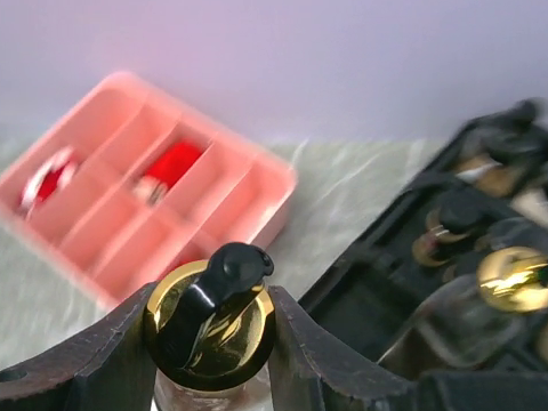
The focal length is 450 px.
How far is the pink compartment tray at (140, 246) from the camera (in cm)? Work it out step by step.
Actual size ≈ 24.3 cm
Opposite edges: (74, 281), (209, 120)
Size in the image = √((209 − 74)² + (281 − 120)²) = 210 px
Depth = focal length × actual size / size in the image = 450 × 24.3 / 210 = 52.1 cm
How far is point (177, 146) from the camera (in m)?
0.560
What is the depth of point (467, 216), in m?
0.418
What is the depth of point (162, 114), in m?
0.589
